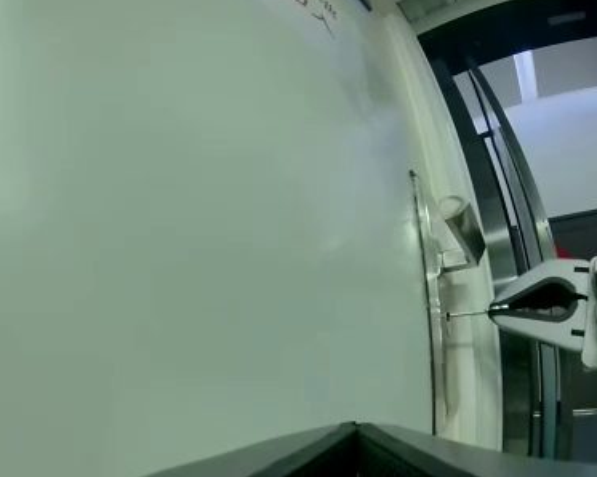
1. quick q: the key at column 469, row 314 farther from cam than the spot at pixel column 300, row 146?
Yes.
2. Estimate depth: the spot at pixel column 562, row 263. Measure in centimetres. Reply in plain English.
Seen from the camera, the spot at pixel column 562, row 263 lies at a depth of 16 centimetres.
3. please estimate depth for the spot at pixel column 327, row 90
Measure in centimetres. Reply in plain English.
The estimated depth of the spot at pixel column 327, row 90 from the camera is 22 centimetres.
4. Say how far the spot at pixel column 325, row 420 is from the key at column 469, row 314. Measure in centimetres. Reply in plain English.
In the real scene, the spot at pixel column 325, row 420 and the key at column 469, row 314 are separated by 27 centimetres, point to point.
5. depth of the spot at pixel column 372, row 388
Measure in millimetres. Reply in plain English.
The z-distance from the camera to the spot at pixel column 372, row 388 is 138 millimetres.
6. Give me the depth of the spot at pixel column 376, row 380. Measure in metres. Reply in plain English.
Relative to the camera, the spot at pixel column 376, row 380 sits at a depth of 0.14 metres.
